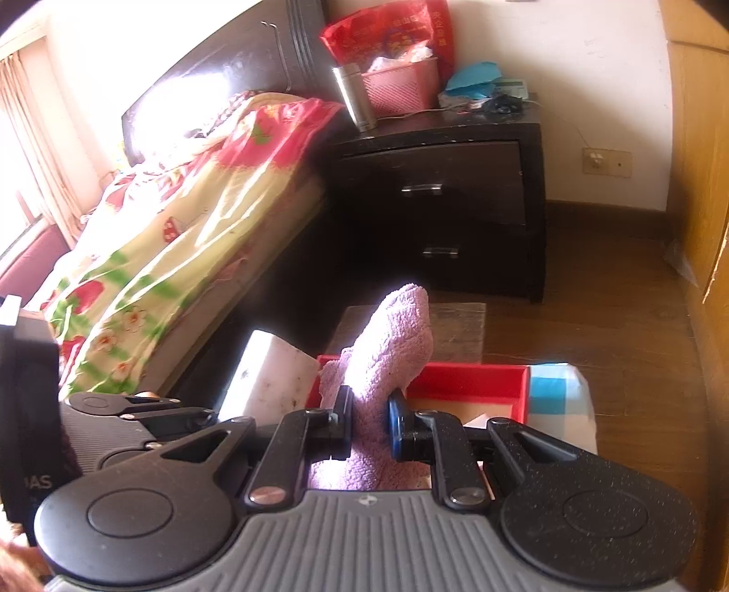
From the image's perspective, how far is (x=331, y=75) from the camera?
2.667ft

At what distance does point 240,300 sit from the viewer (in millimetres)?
653

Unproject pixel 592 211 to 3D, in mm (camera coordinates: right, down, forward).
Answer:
(738, -343, 895)

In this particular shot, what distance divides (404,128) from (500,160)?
22.5 centimetres

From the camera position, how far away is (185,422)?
0.181 meters

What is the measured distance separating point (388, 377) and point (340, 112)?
0.859m

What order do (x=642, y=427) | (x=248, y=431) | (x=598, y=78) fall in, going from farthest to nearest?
1. (x=598, y=78)
2. (x=642, y=427)
3. (x=248, y=431)

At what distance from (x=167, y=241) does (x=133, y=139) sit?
54.60 inches

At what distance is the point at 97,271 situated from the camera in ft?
1.982

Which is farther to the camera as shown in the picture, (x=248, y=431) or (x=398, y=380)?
(x=398, y=380)

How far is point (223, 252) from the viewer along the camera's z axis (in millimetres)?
591

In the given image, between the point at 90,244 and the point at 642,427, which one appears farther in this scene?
the point at 90,244

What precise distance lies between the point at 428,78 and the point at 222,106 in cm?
72.9

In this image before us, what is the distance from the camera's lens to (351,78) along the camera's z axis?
663 millimetres

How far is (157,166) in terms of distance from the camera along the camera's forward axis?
1001mm

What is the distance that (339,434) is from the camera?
3.67 inches

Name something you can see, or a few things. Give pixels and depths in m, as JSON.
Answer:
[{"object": "purple towel", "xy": [392, 346], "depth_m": 0.128}]

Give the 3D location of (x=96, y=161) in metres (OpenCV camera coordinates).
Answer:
(-2.136, -1.227, 1.829)
